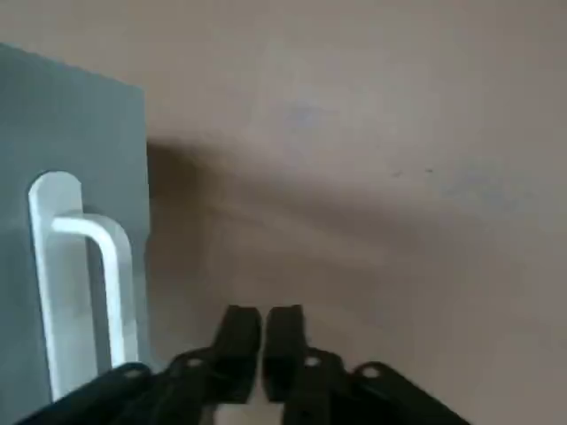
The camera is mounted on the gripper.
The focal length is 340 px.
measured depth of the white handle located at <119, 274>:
16.0 centimetres
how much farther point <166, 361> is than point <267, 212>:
6.3 centimetres
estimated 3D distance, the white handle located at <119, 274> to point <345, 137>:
28.4 centimetres
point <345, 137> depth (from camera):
37.7 centimetres
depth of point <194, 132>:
39.9 centimetres
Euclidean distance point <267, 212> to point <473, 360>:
30.4 centimetres
